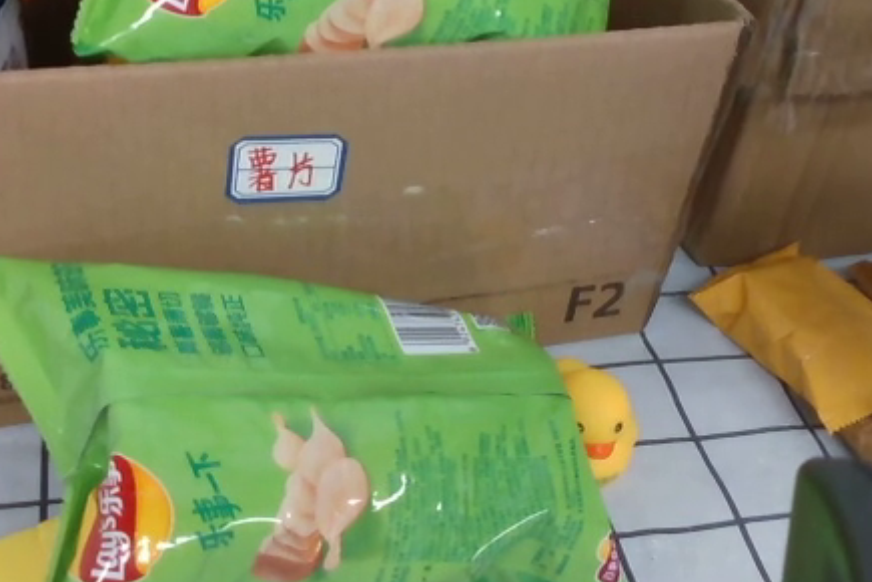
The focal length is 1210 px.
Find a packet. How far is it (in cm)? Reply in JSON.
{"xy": [287, 454], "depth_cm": 34.2}
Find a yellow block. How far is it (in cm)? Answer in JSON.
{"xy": [11, 562], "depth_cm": 35.9}
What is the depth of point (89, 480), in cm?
32.7
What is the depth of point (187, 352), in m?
0.354
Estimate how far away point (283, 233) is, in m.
0.412
